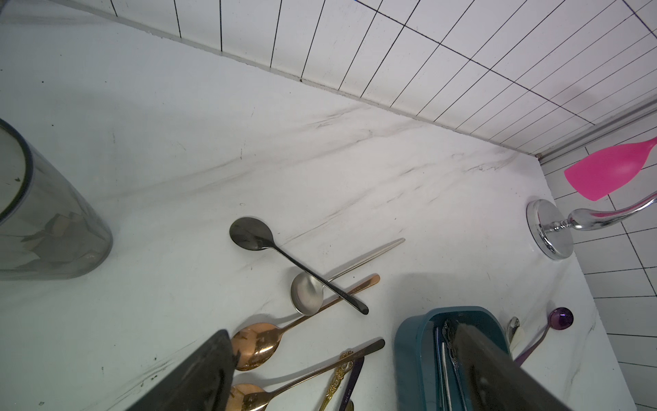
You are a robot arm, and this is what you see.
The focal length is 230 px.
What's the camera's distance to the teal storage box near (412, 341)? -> approximately 28 cm
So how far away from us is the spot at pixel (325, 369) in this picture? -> approximately 27 cm
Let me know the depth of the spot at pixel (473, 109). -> approximately 52 cm
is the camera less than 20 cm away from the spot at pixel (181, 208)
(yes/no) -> no
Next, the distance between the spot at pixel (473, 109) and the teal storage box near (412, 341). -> approximately 48 cm
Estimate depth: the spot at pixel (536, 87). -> approximately 49 cm
